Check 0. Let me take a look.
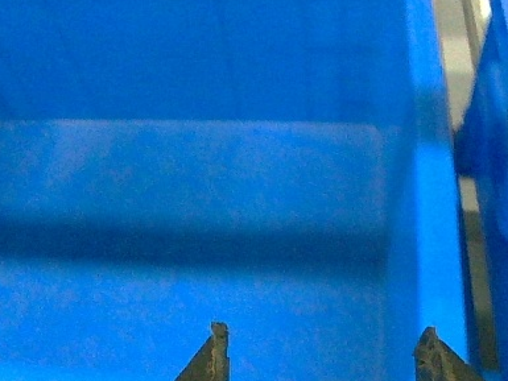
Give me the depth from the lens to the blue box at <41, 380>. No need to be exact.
180 mm.
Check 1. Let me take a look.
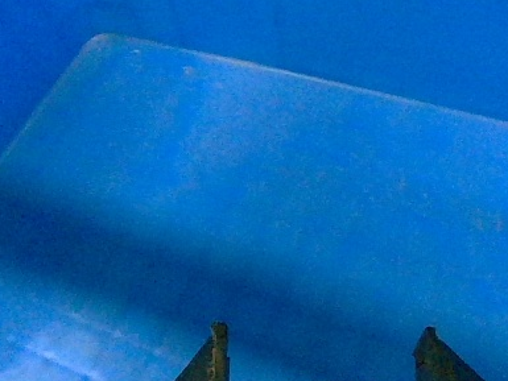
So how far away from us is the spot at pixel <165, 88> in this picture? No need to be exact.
304 mm.
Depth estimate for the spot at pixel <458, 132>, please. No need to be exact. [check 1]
260 mm.
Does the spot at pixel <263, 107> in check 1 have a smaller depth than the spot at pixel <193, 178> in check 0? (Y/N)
Y.
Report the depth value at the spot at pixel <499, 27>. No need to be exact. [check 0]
303 mm.
